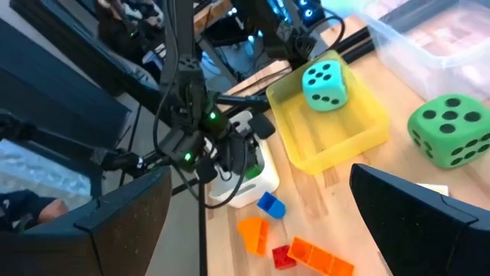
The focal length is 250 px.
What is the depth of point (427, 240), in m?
0.069
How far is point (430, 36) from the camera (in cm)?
53.1
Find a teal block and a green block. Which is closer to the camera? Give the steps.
Teal block: at (324, 87), depth ~ 50.8 cm
Green block: at (449, 122), depth ~ 34.1 cm
Compare the depths: 34.1 < 50.8
Closer: green block
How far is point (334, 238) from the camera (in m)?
0.414
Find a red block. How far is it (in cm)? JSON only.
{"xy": [285, 263], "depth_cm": 41.7}
